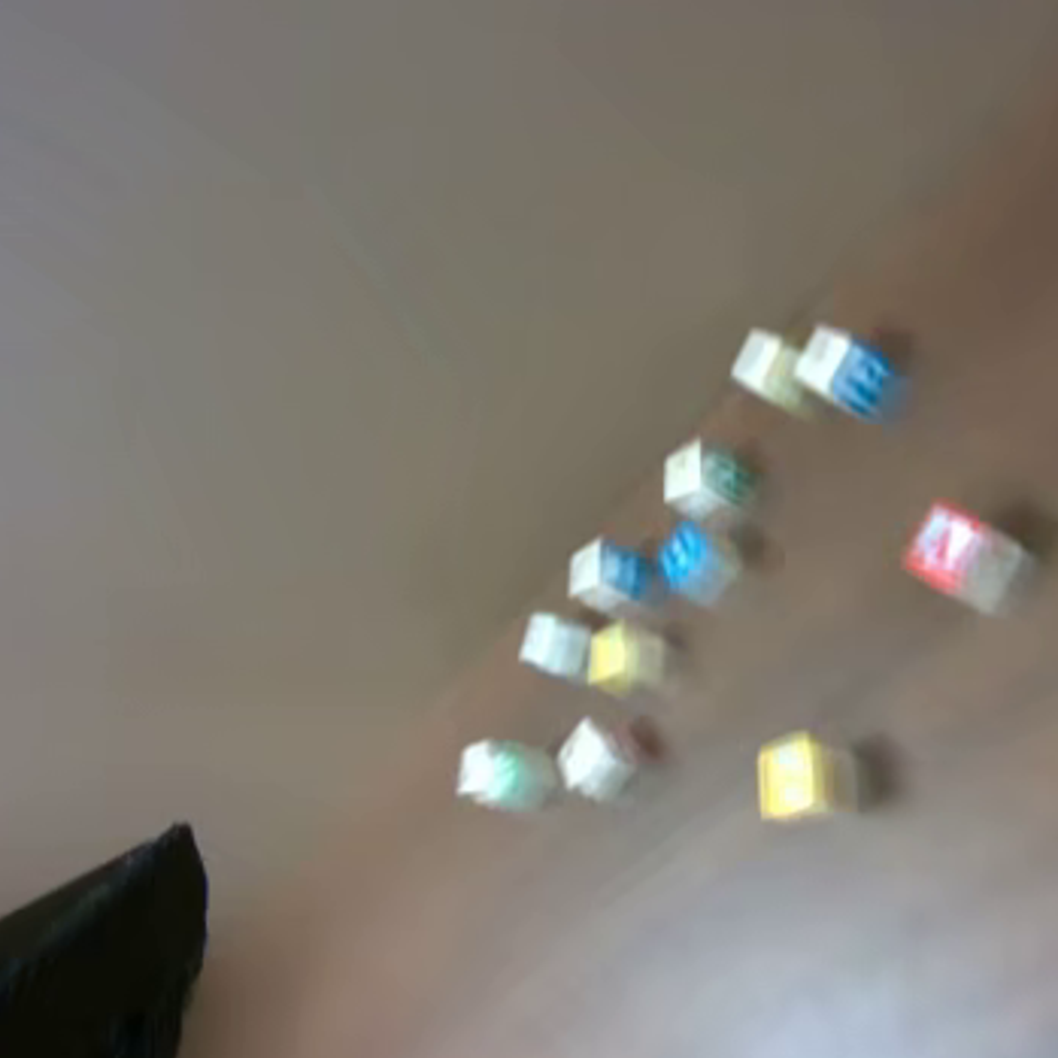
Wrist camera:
Query: Tell me how far into the scene the yellow-topped cube at (x=804, y=777) sits, measured from the camera. I need it in inches. A rough figure will do.
Result: It's roughly 16 inches from the lens.
Query: how wide is the yellow-topped cube at (x=804, y=777), more than 2.5 inches? Return a boolean.
Result: false
